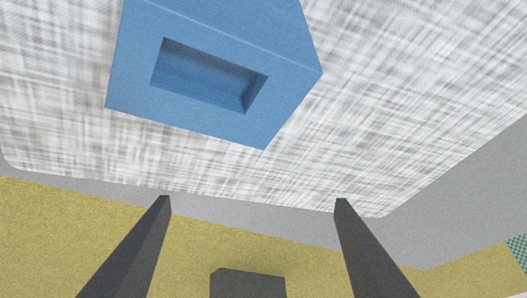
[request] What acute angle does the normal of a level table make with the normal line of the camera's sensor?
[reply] 50 deg
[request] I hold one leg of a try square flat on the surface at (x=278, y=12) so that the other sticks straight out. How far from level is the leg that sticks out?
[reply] 0 deg
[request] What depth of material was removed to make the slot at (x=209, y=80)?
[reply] 11 mm
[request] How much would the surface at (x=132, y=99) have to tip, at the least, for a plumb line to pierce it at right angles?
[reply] 0 deg
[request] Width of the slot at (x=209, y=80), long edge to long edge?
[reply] 23 mm
